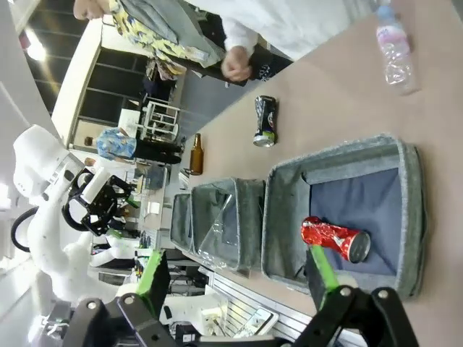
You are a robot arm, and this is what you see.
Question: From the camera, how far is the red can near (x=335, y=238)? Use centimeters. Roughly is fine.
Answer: approx. 38 centimeters

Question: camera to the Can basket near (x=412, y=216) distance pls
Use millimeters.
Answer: approx. 259 millimeters

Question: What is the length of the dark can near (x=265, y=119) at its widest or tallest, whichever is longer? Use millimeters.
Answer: approx. 132 millimeters

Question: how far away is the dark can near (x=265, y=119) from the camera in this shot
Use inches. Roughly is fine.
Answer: approx. 25 inches

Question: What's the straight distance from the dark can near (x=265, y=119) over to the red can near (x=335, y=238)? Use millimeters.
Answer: approx. 367 millimeters

